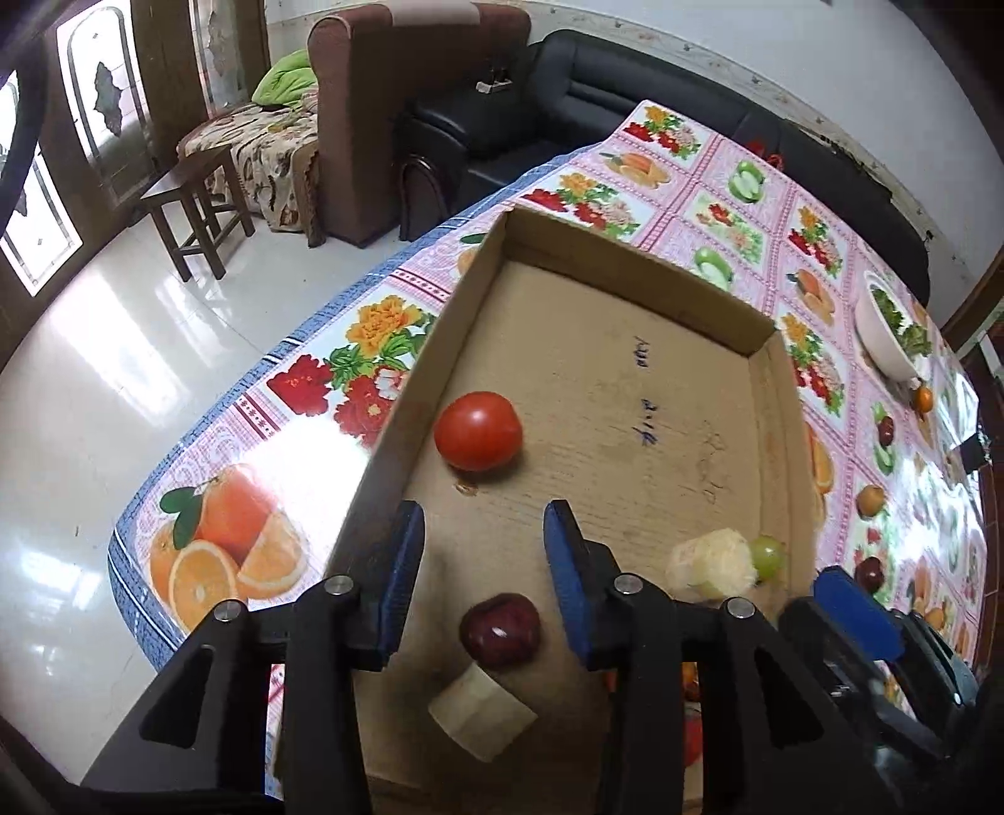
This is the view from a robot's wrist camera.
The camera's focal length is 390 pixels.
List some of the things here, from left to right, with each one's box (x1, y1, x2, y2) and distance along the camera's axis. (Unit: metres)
- wooden stool: [141, 145, 255, 282]; 1.083 m
- small orange fruit: [169, 540, 245, 631]; 0.130 m
- small orange fruit: [195, 464, 276, 565]; 0.148 m
- small orange fruit: [237, 511, 307, 599]; 0.142 m
- cardboard box: [330, 208, 814, 815]; 0.201 m
- beige vegetable chunk: [428, 663, 537, 763]; 0.099 m
- red tomato: [434, 392, 523, 472]; 0.146 m
- brown round fruit: [459, 593, 541, 670]; 0.116 m
- beige vegetable chunk: [666, 528, 757, 600]; 0.127 m
- green grape: [749, 535, 784, 581]; 0.148 m

